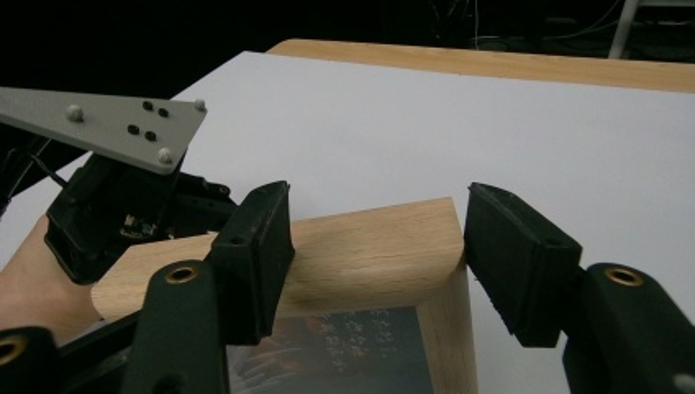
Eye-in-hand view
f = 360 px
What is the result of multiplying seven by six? Seven multiplied by six equals forty-two.
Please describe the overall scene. Two black gripper fingers extend over a light wooden frame that holds a dark picture with pale writing. At the left, part of a person's hand or arm is visible beside a black device with a grey plate. The background beyond the table is mostly dark.
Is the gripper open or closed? It is open.
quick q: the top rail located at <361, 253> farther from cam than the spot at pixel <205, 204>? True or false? False
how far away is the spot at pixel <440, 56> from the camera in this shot ~0.475 m
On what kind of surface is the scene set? A table with a white covering.
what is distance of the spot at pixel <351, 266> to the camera ~0.095 m
